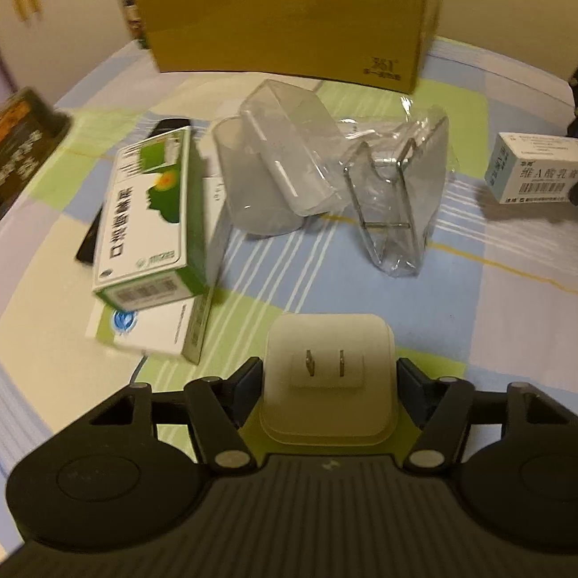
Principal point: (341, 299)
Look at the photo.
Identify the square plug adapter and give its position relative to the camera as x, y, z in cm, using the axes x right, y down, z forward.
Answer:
[0.0, 3.9, 13.2]
